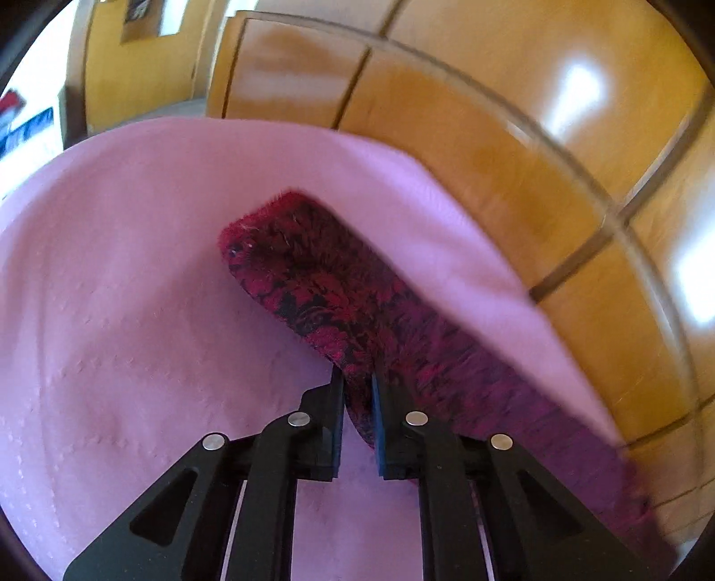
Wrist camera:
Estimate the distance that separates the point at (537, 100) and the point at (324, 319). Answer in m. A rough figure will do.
0.37 metres
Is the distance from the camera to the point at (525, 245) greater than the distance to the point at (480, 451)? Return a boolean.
true
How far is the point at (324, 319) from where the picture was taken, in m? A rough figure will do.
0.12 metres
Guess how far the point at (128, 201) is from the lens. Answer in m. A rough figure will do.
0.13 metres
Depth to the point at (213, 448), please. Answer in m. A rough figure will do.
0.06 metres
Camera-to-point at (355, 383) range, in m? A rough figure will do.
0.10 metres
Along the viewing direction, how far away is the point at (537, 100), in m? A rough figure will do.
0.22 metres
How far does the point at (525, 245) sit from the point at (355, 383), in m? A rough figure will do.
0.35 metres
